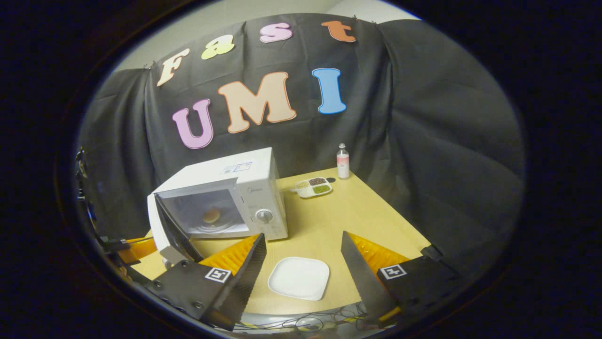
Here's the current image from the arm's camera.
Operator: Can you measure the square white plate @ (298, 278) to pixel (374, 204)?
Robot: My estimate is 37.5 cm.
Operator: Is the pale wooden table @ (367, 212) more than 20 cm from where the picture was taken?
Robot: Yes
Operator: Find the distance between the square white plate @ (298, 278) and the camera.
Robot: Looks like 26.9 cm.
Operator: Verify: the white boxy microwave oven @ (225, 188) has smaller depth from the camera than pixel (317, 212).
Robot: Yes
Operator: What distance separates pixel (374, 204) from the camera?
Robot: 48.5 cm.
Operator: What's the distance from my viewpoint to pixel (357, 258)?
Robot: 9.2 cm from the camera.
